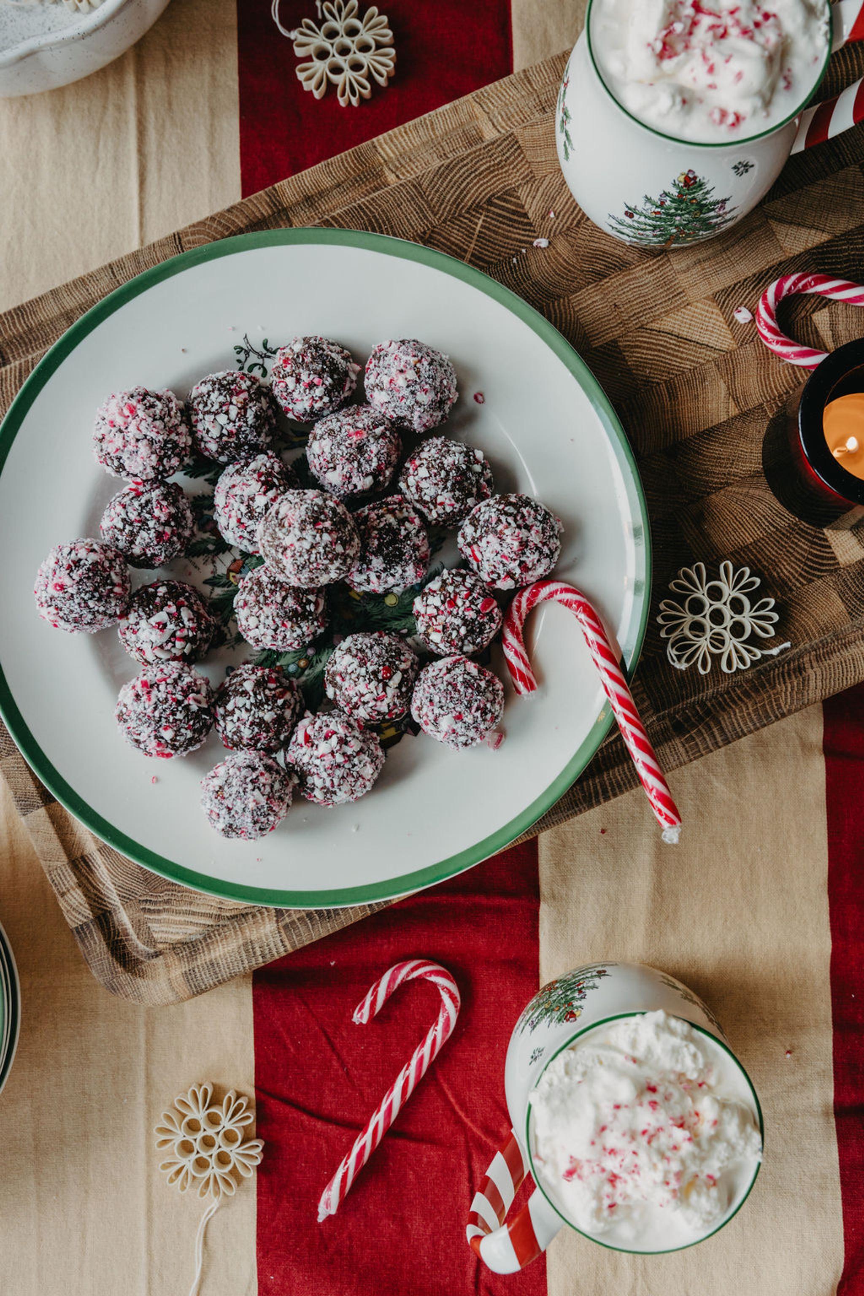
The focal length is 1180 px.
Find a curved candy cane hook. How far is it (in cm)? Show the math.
Pixel: (403, 1076)
Opposite edges: (320, 1221), (434, 965)
Size in the image = sqrt((434 - 320)^2 + (1221 - 965)^2) = 280 px
Actual size: about 11.7 cm
Distance from the camera = focal length * actual size / size in the image = 1180 * 11.7 / 280 = 49.3 cm
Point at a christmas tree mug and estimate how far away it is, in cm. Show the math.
Pixel: (544, 1057)
Opposite edges: (516, 1272), (681, 984)
Size in the image = sqrt((681 - 516)^2 + (1272 - 984)^2) = 332 px
Actual size: about 12.2 cm
Distance from the camera = focal length * actual size / size in the image = 1180 * 12.2 / 332 = 43.4 cm
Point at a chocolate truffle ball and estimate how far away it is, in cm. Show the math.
Pixel: (511, 541)
Opposite edges: (459, 539), (560, 542)
Size in the image = sqrt((560 - 459)^2 + (542 - 539)^2) = 101 px
Actual size: about 3.6 cm
Distance from the camera = focal length * actual size / size in the image = 1180 * 3.6 / 101 = 42.1 cm
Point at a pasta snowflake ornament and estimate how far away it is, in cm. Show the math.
Pixel: (716, 619)
Opposite edges: (660, 614), (790, 644)
Size in the image = sqrt((790 - 660)^2 + (644 - 614)^2) = 133 px
Actual size: about 5.2 cm
Distance from the camera = focal length * actual size / size in the image = 1180 * 5.2 / 133 = 46.1 cm
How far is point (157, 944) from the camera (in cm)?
47.4
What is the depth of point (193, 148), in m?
0.521
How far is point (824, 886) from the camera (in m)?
0.503
